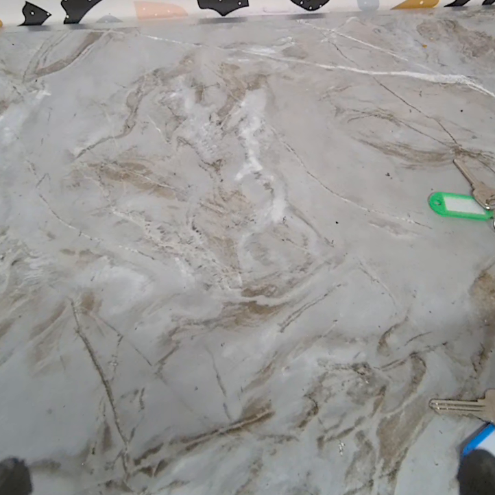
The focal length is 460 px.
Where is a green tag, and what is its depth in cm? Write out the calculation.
Location: (448, 204)
Opposite edges: (428, 202), (485, 209)
Apparent size = sqrt((485 - 428)**2 + (209 - 202)**2) = 57 px
Real size ~ 4.4 cm
Depth = focal length * real size / apparent size = 460 * 4.4 / 57 = 35.5 cm
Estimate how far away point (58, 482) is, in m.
0.235
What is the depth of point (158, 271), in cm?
30.8
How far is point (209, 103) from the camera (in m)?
0.408
